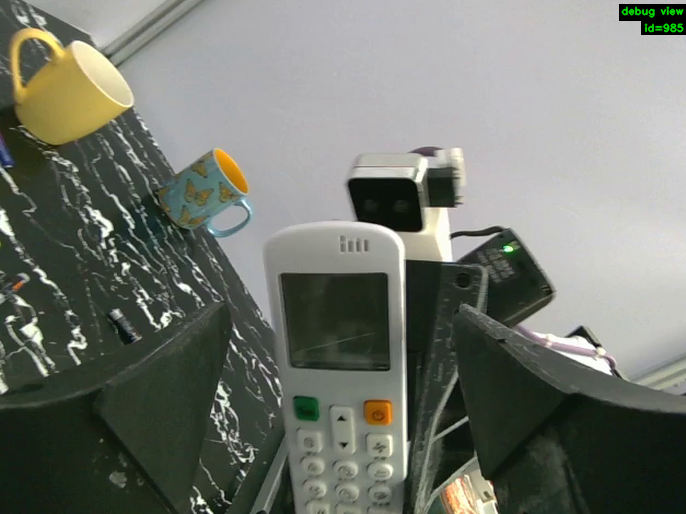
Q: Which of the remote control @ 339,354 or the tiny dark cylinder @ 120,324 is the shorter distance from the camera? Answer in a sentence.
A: Comparing the remote control @ 339,354 with the tiny dark cylinder @ 120,324, the nearer to the camera is the remote control.
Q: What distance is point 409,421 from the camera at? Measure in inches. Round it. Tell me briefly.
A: The camera is separated from point 409,421 by 7 inches.
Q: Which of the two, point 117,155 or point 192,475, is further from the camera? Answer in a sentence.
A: Given point 117,155 and point 192,475, the farther one from the lens is point 117,155.
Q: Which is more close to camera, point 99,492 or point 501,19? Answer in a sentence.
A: Between point 99,492 and point 501,19, the lens is nearest to point 99,492.
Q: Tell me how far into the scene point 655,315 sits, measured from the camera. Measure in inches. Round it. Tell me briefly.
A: The depth of point 655,315 is 30 inches.
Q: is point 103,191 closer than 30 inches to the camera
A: Yes.
